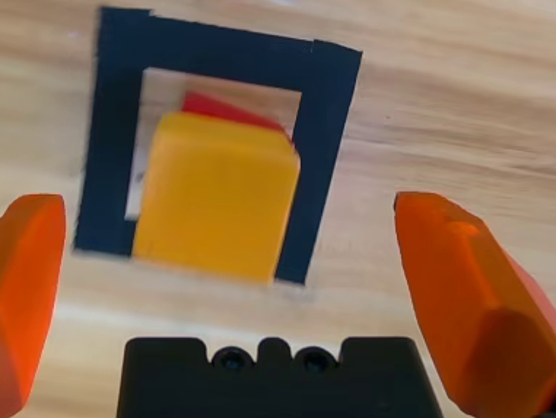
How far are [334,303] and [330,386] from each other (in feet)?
0.609

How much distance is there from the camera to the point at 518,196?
0.253 m

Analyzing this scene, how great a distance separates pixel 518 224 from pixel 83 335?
0.196 m

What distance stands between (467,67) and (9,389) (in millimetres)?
201

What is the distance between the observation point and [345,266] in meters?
0.255

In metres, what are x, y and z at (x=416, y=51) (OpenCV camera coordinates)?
(0.053, -0.061, 0.227)

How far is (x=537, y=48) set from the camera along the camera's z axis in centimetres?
23.2

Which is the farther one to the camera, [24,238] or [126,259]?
[126,259]

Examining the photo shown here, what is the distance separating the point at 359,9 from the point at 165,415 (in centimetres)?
18.5

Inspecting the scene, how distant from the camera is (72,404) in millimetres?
264

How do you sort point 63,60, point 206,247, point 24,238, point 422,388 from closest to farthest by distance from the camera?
1. point 422,388
2. point 24,238
3. point 206,247
4. point 63,60

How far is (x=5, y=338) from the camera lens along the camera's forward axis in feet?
0.313

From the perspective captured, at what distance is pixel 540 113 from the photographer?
0.793 ft

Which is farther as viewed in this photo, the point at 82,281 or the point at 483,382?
the point at 82,281

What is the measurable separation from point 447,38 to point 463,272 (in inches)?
5.34

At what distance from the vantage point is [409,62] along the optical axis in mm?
228

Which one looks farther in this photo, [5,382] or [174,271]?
[174,271]

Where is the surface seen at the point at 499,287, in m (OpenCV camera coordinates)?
(0.041, 0.014, 0.113)

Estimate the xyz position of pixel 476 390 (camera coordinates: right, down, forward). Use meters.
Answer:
(0.038, 0.035, 0.118)

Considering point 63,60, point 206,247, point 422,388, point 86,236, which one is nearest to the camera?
point 422,388

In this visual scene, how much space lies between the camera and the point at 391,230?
0.826 feet

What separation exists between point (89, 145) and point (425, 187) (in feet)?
0.458

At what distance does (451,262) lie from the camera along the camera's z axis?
4.91 inches
